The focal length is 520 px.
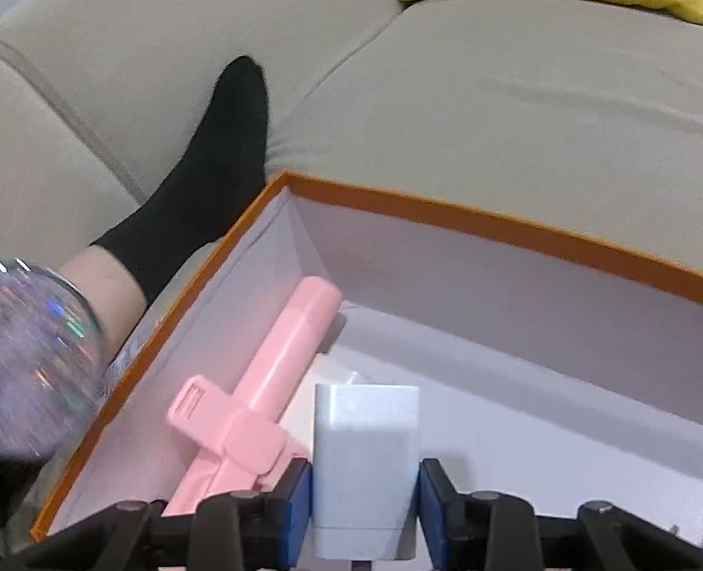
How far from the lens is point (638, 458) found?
0.230m

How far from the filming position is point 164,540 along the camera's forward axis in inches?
3.23

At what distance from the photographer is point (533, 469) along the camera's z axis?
24.0 centimetres

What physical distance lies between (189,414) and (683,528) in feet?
0.833

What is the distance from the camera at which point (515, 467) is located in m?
0.243

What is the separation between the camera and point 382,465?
12.6 centimetres

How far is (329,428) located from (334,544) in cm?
3.1

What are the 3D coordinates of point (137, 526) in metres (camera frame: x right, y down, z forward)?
(-0.038, 0.041, 0.078)

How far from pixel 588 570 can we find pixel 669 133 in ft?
1.318

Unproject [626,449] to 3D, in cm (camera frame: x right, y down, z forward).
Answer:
(14.4, 8.2, 23.4)

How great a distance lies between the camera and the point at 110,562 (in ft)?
0.208

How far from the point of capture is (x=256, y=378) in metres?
0.267

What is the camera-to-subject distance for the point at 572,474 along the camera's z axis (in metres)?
0.233

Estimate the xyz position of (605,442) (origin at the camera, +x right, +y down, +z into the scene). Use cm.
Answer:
(13.3, 7.8, 23.9)

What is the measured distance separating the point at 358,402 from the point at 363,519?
31mm

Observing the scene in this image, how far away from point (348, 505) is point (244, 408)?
0.139 meters

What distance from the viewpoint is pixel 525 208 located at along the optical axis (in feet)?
1.131

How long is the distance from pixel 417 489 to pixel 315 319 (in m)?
0.170
